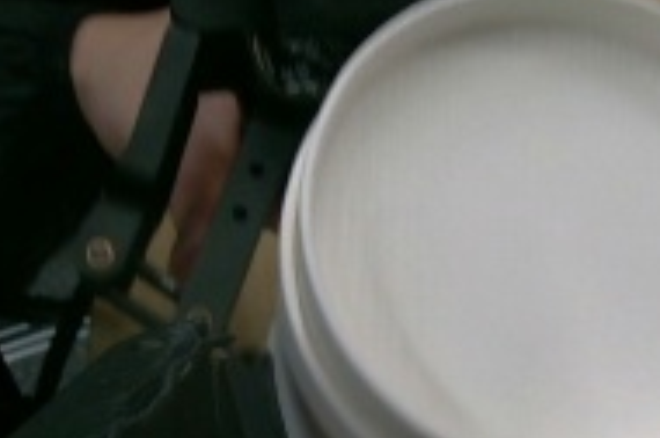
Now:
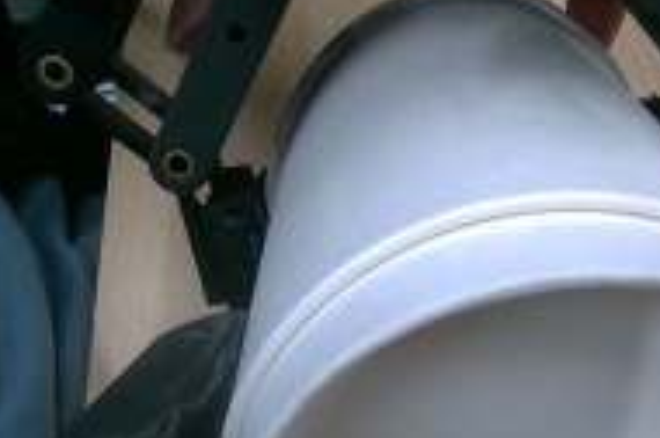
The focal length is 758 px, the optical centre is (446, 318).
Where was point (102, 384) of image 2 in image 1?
out of view
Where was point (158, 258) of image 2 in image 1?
out of view
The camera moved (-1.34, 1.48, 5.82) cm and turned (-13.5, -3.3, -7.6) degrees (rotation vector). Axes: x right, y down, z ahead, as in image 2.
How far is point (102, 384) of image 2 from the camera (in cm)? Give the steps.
In image 1: out of view, so can't triangulate
Depth ≈ 23.2 cm
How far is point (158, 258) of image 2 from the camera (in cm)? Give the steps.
In image 1: out of view, so can't triangulate
Depth ≈ 25.3 cm
